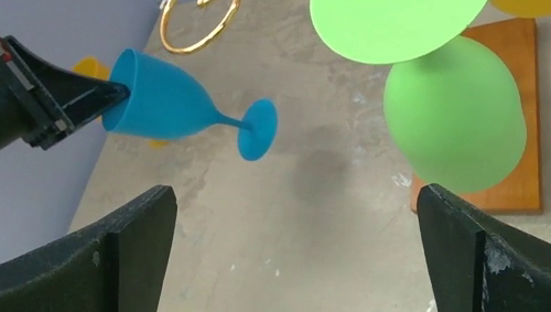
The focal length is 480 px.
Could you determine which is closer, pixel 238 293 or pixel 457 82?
pixel 457 82

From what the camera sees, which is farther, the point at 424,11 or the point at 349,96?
the point at 349,96

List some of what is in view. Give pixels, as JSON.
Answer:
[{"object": "green glass", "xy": [454, 115]}]

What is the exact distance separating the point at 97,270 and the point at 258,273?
504 mm

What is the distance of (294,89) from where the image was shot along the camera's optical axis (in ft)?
2.208

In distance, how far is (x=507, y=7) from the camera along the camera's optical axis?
31.1 centimetres

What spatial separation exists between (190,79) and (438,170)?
0.285 m

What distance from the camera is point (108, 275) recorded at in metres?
0.100

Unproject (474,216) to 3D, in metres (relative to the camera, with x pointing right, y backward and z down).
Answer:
(0.046, -0.109, 0.014)

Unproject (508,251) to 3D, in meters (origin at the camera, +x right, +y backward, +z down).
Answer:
(0.044, -0.087, 0.018)

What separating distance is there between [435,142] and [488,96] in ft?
0.121

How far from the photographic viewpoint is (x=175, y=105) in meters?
0.464

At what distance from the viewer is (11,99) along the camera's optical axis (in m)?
0.412

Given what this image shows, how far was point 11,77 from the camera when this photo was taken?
410 millimetres

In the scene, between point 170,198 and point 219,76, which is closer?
point 170,198

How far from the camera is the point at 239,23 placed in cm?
81.6

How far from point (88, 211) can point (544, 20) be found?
755 mm

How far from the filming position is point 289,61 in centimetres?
70.3
